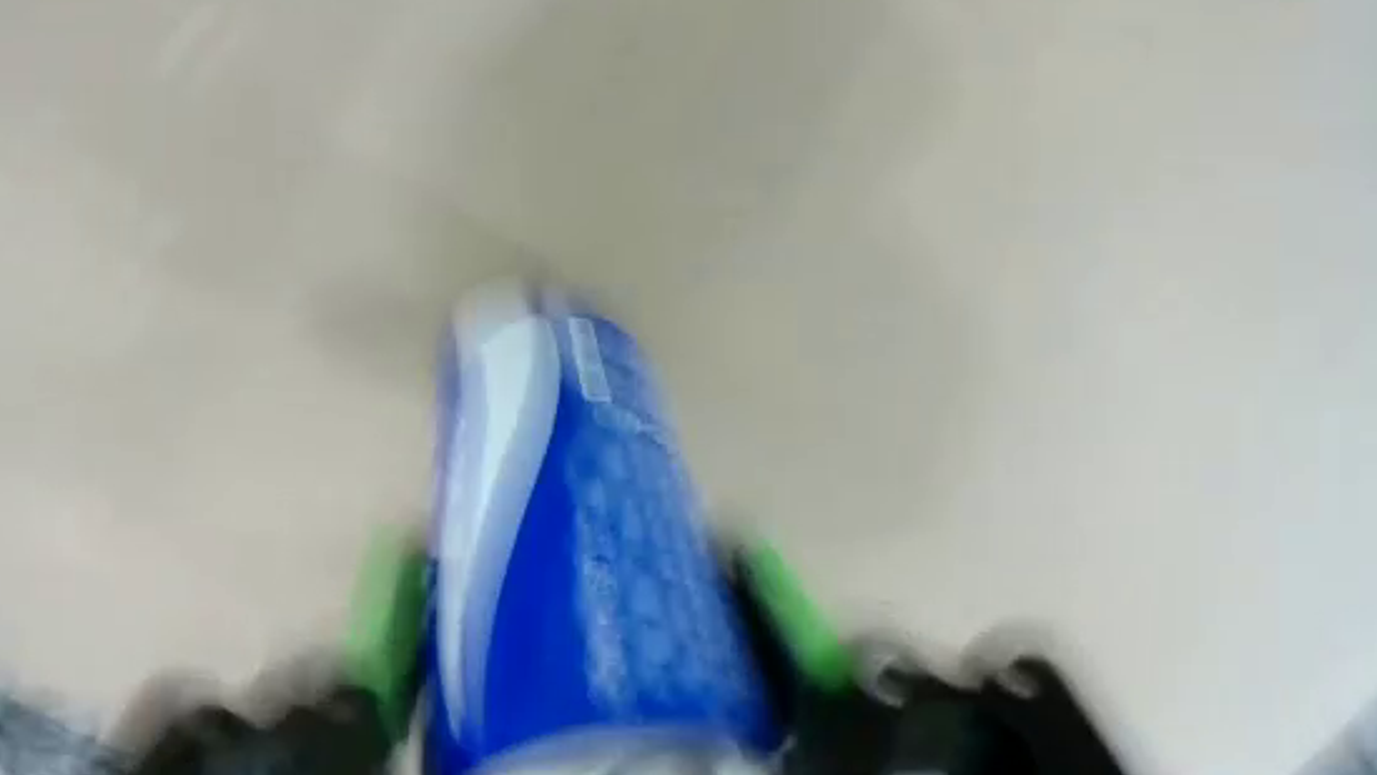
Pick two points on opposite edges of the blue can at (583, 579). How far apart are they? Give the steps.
Actual size ≈ 4.2 cm
Edge pixels: (438, 576), (724, 582)
Size in the image = √((724 − 438)² + (582 − 576)²) = 286 px
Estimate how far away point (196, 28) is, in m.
0.197
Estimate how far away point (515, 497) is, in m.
0.136
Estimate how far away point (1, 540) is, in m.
0.266
